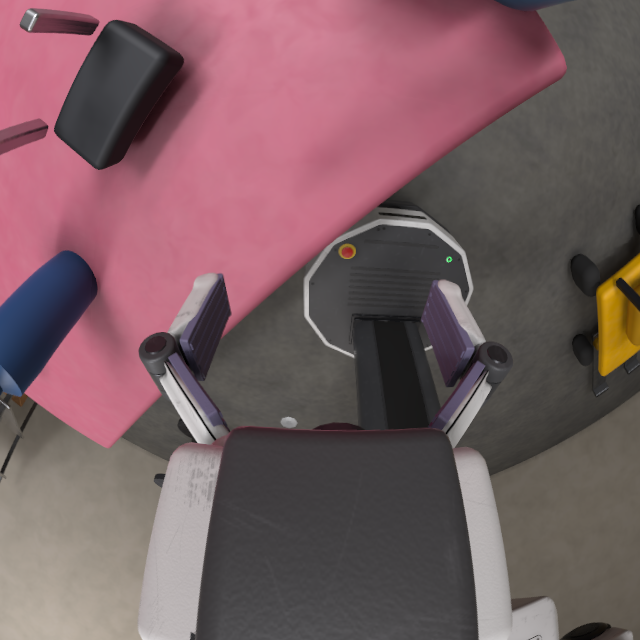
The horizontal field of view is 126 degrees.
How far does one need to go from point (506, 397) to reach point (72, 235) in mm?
2245

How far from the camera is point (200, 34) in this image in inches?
4.93

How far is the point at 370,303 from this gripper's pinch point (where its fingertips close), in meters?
0.791

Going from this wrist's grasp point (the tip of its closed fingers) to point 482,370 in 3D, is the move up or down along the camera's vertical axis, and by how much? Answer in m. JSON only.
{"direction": "down", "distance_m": 0.029}

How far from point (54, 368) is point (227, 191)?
0.524 metres

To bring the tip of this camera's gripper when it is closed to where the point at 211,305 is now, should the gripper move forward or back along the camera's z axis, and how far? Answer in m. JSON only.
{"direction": "back", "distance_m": 0.021}

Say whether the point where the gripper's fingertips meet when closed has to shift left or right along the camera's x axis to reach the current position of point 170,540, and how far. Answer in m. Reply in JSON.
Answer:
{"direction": "left", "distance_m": 0.031}

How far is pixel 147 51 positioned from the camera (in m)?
0.099

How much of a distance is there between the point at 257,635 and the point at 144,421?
8.922ft

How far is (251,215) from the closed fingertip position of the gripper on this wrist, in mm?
132

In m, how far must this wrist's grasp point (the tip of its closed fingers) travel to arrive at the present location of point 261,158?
0.134

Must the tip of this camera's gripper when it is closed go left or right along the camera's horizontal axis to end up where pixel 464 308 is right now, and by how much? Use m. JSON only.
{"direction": "right", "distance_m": 0.057}

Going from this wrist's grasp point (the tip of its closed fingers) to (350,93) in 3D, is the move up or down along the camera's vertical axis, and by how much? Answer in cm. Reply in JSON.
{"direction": "up", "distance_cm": 14.7}

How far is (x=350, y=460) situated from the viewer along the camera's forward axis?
0.108 feet

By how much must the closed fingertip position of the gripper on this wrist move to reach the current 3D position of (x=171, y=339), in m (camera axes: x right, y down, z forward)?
(-0.056, 0.018, -0.042)

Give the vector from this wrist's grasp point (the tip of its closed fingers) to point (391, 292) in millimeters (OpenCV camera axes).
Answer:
(217, -73, 744)

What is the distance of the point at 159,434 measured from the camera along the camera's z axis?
2250mm

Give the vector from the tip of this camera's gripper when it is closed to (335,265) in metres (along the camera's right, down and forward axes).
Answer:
(0.041, -0.145, 0.691)

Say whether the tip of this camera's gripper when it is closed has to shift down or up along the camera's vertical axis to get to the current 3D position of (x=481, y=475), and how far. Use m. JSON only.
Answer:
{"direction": "down", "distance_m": 0.044}

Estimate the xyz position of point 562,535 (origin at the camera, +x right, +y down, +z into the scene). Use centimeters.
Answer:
(260.4, 231.4, 172.6)
